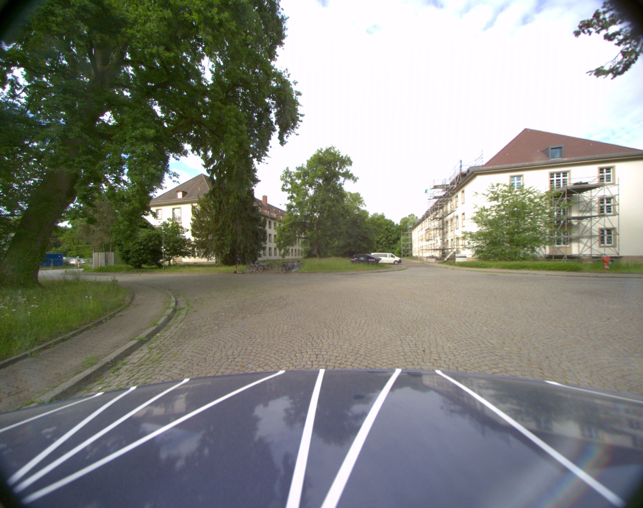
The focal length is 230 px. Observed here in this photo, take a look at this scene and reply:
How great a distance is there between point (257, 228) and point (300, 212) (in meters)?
14.7

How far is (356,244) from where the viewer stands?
55.0m

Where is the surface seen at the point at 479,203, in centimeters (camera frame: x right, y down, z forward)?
(1998, -674, 2881)

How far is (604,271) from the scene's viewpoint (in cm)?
1632

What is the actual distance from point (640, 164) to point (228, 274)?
4588 cm

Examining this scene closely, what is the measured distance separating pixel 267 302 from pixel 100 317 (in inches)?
179

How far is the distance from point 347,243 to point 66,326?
56.3 meters

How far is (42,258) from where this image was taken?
1046 centimetres

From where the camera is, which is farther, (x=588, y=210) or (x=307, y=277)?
(x=588, y=210)

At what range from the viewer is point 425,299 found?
317 inches

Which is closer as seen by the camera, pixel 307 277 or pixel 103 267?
pixel 307 277

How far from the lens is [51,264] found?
37.2ft

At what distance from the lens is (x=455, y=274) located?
17.2 metres

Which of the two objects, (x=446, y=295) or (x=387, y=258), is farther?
(x=387, y=258)

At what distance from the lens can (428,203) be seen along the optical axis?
44.7 meters

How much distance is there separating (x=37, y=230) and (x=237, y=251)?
21.9 m

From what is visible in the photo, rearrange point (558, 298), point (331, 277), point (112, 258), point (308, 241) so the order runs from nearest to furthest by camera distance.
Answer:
point (558, 298)
point (331, 277)
point (112, 258)
point (308, 241)

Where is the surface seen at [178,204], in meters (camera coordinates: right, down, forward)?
(-26.28, -9.51, 41.29)

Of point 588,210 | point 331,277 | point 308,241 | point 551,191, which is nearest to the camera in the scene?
point 331,277

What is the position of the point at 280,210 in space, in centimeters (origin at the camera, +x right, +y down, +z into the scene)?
(-1417, -1543, 7671)

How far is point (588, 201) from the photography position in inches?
1017

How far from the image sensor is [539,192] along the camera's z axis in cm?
2250

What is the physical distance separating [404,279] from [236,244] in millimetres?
20411
